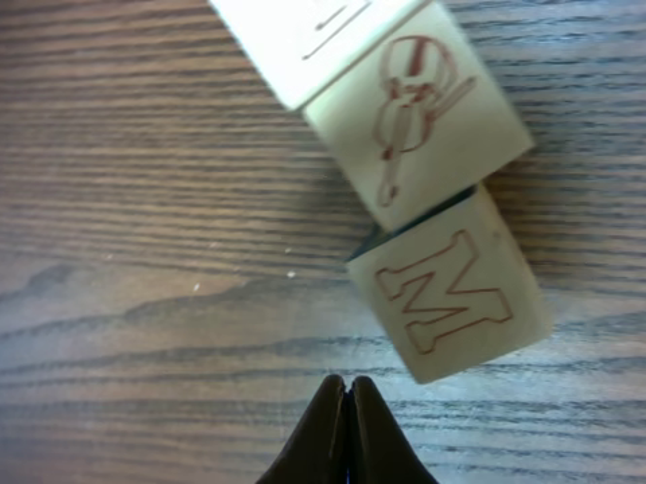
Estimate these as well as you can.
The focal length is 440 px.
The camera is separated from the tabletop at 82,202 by 14cm.
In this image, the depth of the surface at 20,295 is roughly 17cm.
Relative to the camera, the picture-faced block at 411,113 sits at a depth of 8cm.
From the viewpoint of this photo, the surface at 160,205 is 14cm away.
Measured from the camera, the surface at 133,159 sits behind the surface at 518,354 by 2cm.
